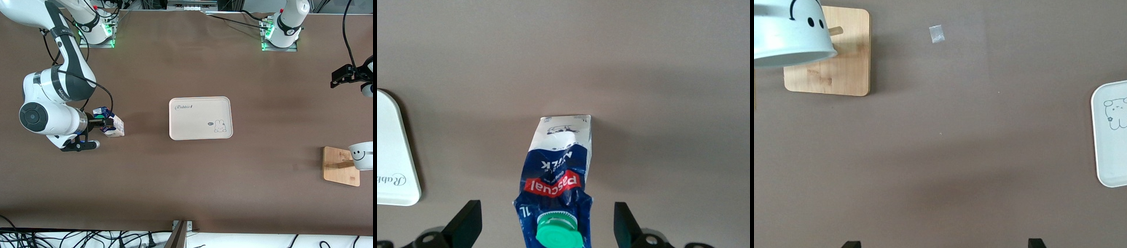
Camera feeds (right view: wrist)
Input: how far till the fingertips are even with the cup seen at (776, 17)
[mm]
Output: approx. 110 millimeters
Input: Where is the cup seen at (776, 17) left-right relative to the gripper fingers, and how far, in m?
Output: left 0.16 meters
